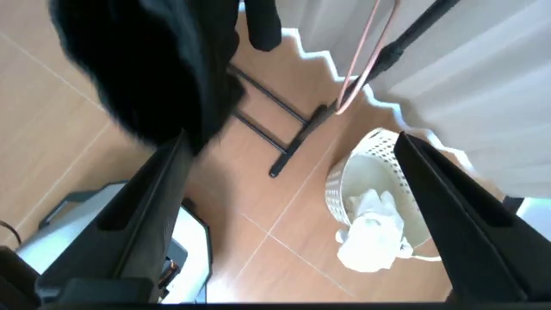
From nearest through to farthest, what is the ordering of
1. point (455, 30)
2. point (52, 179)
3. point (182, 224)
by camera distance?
point (455, 30)
point (182, 224)
point (52, 179)

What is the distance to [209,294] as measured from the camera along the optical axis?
116.0 cm

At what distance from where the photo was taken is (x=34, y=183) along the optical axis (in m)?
1.121

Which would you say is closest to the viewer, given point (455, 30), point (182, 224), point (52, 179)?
point (455, 30)

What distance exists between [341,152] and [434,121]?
16.12 inches

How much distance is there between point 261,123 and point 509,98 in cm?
88.4

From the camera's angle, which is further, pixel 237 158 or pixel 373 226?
pixel 237 158

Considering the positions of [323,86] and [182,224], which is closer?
[182,224]

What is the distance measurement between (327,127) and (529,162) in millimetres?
771

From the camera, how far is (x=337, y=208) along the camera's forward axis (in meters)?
1.045

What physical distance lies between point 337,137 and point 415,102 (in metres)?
0.359

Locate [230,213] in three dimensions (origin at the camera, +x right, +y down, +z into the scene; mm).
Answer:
(-192, 249, 1208)

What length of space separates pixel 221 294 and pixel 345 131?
0.900 m

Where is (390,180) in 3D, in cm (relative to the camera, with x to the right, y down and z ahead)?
(50.9, 10.7, 123.5)

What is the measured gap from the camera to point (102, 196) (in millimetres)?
919

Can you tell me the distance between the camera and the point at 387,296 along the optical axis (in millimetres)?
1248

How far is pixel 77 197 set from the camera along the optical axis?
922 mm

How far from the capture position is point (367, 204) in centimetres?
100.1

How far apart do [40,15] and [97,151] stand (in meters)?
0.658

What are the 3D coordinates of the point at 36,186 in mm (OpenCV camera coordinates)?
(-965, 122, 1121)

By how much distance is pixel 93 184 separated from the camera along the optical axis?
45.39 inches

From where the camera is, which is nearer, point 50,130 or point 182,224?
point 182,224

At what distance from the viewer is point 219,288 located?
3.838ft
